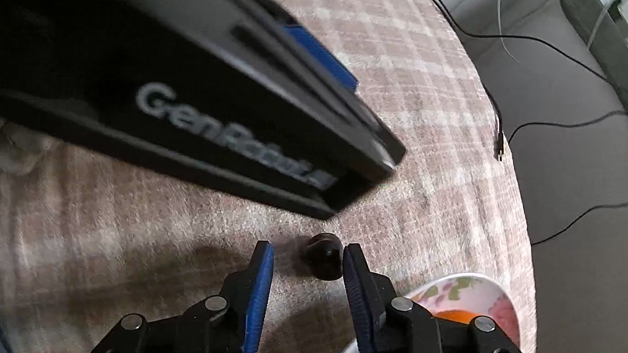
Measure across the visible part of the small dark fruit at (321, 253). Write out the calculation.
Actual span ≈ 2.4 cm
Endpoints: (321, 232), (321, 280)
Span in the image = 280 − 232 = 48 px
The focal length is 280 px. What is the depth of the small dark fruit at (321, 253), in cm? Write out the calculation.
Distance from the camera = focal length × actual span / span in the image = 280 × 2.4 / 48 = 14.0 cm
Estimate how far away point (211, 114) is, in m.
0.031
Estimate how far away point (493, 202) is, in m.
0.200
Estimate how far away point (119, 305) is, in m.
0.106
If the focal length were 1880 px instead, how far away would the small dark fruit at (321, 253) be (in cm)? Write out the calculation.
Distance from the camera = focal length × actual span / span in the image = 1880 × 2.4 / 48 = 94.0 cm
